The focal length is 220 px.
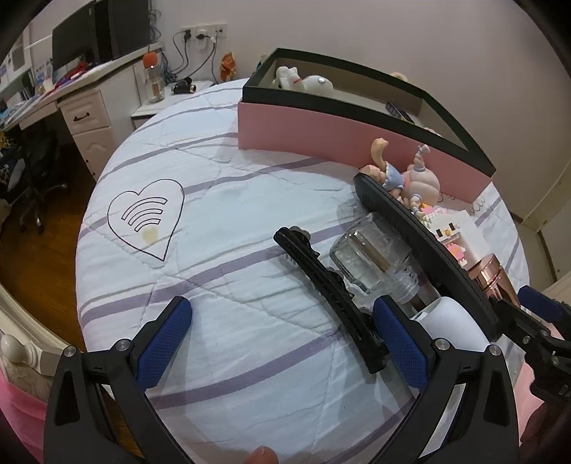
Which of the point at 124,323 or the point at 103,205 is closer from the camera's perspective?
the point at 124,323

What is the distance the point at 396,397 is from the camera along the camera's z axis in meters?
0.085

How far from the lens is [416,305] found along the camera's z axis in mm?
112

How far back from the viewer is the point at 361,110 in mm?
143

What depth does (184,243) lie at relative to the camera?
4.90 inches

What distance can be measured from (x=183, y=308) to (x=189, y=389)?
1.67 inches

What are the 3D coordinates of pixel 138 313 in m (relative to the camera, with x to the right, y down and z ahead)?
(-0.079, 0.044, 0.098)

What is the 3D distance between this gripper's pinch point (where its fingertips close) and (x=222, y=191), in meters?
0.079

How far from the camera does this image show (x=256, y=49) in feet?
2.601

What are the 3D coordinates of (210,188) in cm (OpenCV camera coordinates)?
(-5.0, -3.3, 15.1)

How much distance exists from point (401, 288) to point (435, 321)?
36 millimetres

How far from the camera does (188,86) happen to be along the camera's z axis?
806 mm

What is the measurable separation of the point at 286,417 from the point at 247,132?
19.9 centimetres

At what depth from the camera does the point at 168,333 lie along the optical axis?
0.081m

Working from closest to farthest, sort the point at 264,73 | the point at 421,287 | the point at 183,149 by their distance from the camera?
the point at 421,287, the point at 183,149, the point at 264,73

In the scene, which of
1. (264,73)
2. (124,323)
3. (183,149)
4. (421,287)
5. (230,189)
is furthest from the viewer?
(264,73)

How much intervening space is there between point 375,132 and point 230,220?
13.4 centimetres

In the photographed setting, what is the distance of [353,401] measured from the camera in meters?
0.085

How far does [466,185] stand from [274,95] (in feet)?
0.724

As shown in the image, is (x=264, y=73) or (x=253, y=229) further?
(x=264, y=73)

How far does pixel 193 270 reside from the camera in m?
0.116

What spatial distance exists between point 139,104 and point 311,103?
3.491ft

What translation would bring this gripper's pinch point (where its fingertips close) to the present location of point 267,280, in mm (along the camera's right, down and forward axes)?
(-7, -9, -12)

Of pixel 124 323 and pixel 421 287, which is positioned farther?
pixel 421 287

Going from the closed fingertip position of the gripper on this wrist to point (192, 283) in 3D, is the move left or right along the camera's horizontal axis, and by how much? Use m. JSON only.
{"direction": "left", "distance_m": 0.048}

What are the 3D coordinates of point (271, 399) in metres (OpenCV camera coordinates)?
(-0.004, 0.080, 0.084)

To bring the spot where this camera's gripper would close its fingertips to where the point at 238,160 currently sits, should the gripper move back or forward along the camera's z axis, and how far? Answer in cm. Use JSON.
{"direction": "forward", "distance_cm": 4.1}
